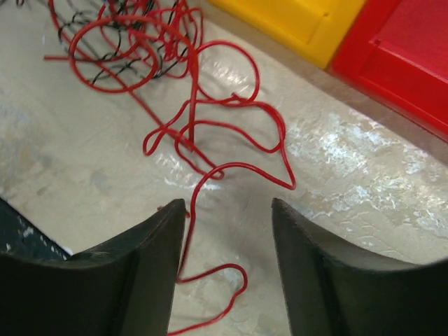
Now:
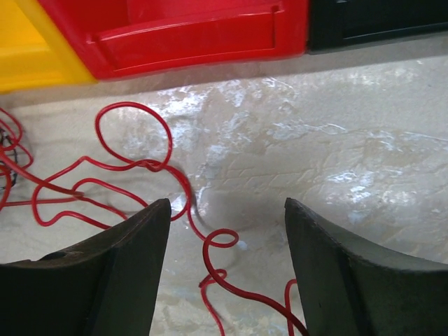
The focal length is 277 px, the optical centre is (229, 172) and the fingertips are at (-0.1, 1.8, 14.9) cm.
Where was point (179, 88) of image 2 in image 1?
[371, 120]
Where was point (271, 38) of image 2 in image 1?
out of view
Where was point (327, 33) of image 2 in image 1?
out of view
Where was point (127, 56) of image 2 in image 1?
[381, 73]
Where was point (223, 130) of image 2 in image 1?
[379, 182]
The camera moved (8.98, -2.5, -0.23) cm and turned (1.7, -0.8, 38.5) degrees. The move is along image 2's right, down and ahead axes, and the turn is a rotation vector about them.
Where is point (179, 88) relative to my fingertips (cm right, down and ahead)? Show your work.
In image 1: (371, 120)
Lens distortion: small
Corrected for the turn = (371, 120) rotated by (-1.7, 0.8, -38.5) degrees = (314, 50)
Disparity in x = 314 − 179 = 135 px
Pixels from centre = 314 − 229 = 85 px
Depth = (focal length × move right − pixels from centre × move ahead) / disparity = (277 × 8.98 − 85 × (-0.23)) / 135 = (2487.46 − (-19.55)) / 135 = 2507.01 / 135 = 18.6 cm
Right of the camera = (x − centre x) × depth / focal length = (179 − 229) × 18.6 / 277 = -3.4 cm
Down from the camera = (y − centre y) × depth / focal length = (88 − 172) × 18.6 / 277 = -5.6 cm
From the fingertips = (right, down, depth) − fingertips = (-3.4, -5.6, 18.6) − (-0.1, 1.8, 14.9) = (-3.3, -7.4, 3.7) cm
Between the fingers? no
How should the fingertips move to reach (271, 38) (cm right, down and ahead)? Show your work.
In image 1: out of view, so can't triangulate
Depth ≈ 13.6 cm
Right of the camera = (x − centre x) × depth / focal length = (271 − 229) × 13.6 / 277 = 2.1 cm
Down from the camera = (y − centre y) × depth / focal length = (38 − 172) × 13.6 / 277 = -6.6 cm
From the fingertips = (right, down, depth) − fingertips = (2.1, -6.6, 13.6) − (-0.1, 1.8, 14.9) = (2.2, -8.4, -1.3) cm
Between the fingers? no
